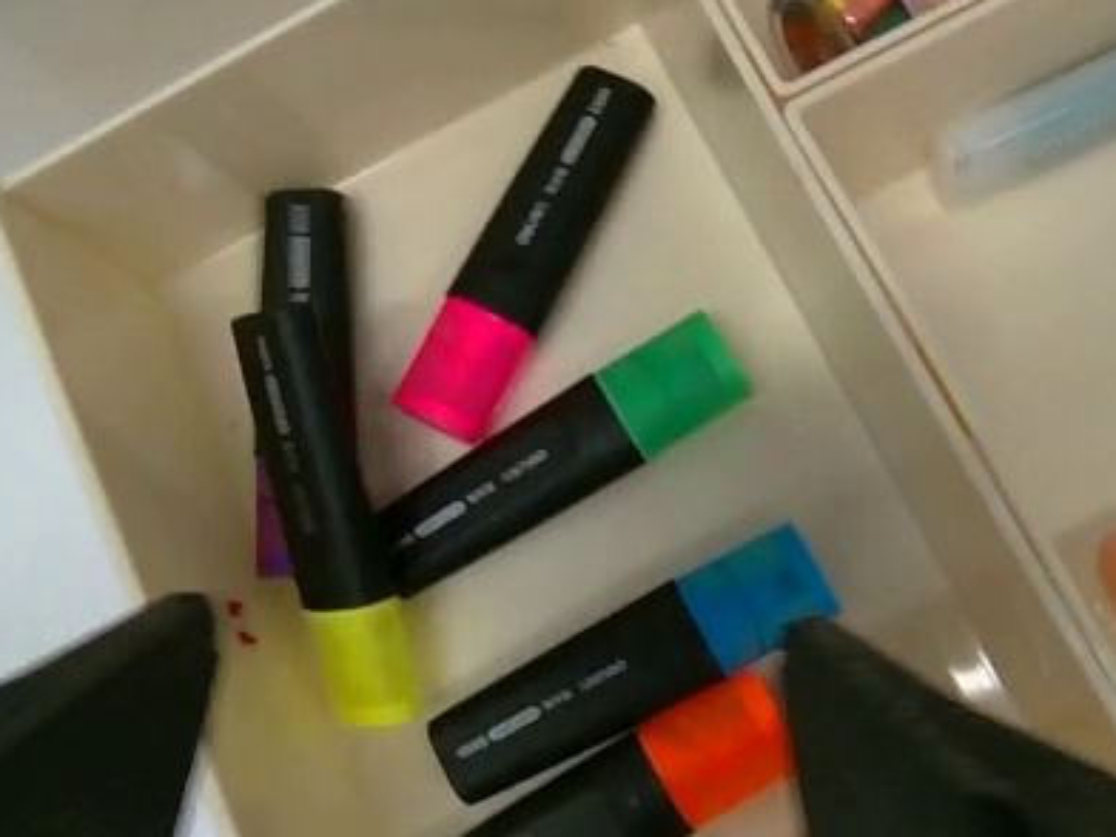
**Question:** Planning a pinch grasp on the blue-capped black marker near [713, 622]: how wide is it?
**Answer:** 26 mm.

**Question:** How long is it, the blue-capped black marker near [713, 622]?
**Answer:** 103 mm.

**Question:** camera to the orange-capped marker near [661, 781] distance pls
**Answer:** 264 mm.

